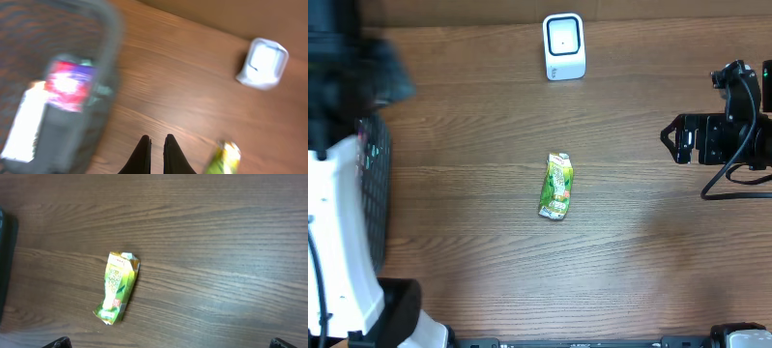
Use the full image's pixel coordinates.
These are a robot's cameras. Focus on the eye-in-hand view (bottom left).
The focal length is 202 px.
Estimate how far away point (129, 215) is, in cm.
44.0
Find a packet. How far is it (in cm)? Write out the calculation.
Pixel: (116, 287)
Opposite edges: (107, 324), (126, 252)
Apparent size = sqrt((126 - 107)**2 + (324 - 252)**2) = 74 px
Physical size ~ 14.1 cm
Distance from the camera = focal length * physical size / apparent size = 202 * 14.1 / 74 = 38.5 cm
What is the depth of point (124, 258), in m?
0.388
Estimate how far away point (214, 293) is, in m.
0.357
